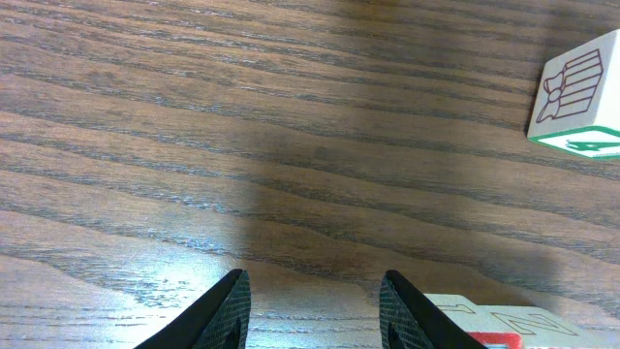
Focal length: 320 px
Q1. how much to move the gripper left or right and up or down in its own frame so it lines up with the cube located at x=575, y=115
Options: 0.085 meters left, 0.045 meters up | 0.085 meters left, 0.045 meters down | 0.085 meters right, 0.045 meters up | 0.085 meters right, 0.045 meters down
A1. 0.085 meters right, 0.045 meters up

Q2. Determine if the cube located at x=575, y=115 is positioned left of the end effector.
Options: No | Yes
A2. No

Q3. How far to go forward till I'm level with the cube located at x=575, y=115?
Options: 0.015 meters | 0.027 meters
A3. 0.027 meters

